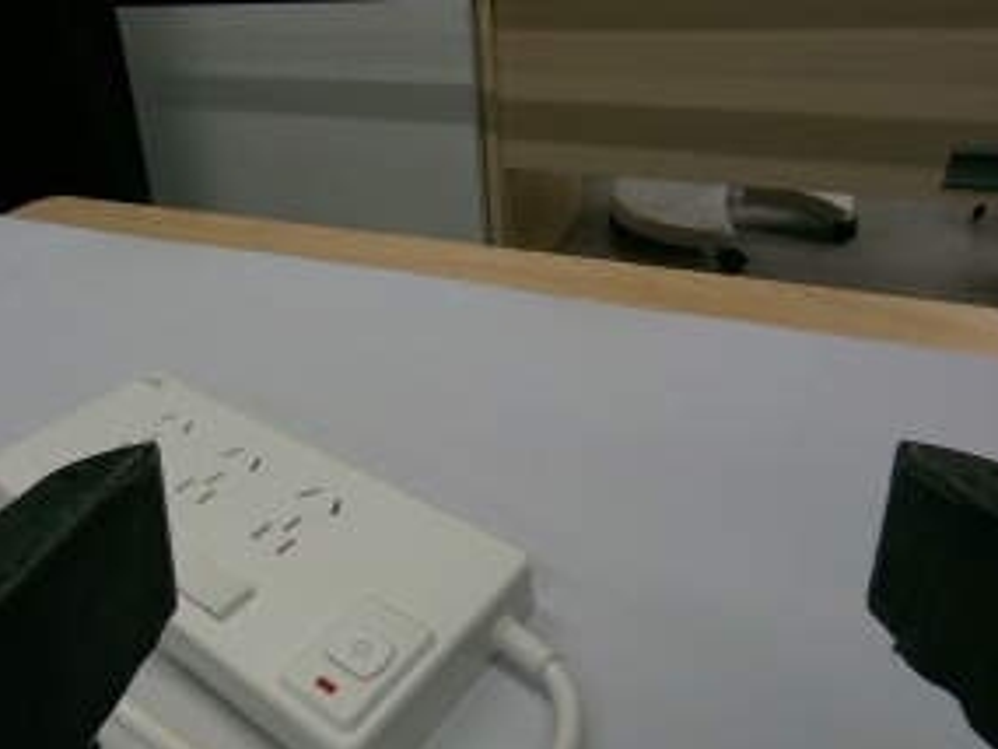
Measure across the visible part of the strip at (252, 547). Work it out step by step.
True size ~ 8.7 cm
Opposite edges: (166, 650), (328, 457)
Apparent size = sqrt((328 - 166)**2 + (650 - 457)**2) = 252 px
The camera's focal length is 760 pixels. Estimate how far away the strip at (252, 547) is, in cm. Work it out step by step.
Distance = focal length * true size / apparent size = 760 * 8.7 / 252 = 26.2 cm
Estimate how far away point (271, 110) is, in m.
1.580
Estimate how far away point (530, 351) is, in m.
0.391
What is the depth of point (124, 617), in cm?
8.1
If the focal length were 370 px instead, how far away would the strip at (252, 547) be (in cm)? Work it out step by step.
Distance = focal length * true size / apparent size = 370 * 8.7 / 252 = 12.8 cm
